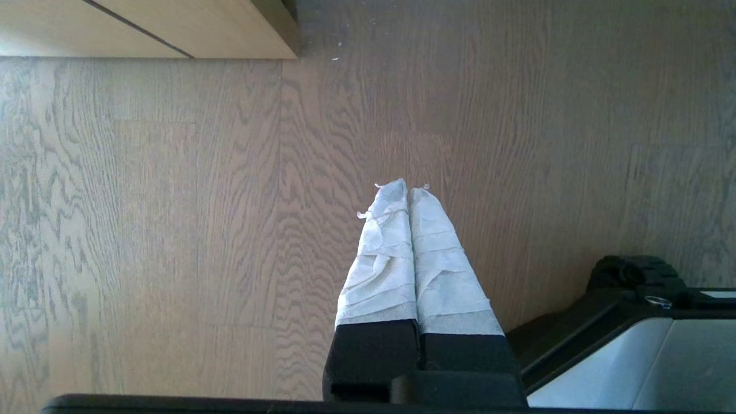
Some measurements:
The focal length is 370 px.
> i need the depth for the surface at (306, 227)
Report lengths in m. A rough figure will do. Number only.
0.61
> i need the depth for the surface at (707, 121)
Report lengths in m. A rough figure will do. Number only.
0.57
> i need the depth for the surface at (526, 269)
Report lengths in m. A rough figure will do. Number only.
0.60
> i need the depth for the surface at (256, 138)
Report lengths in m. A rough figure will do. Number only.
0.59
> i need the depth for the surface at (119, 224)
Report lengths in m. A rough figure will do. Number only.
0.62
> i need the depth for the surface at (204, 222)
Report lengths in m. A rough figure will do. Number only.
0.61
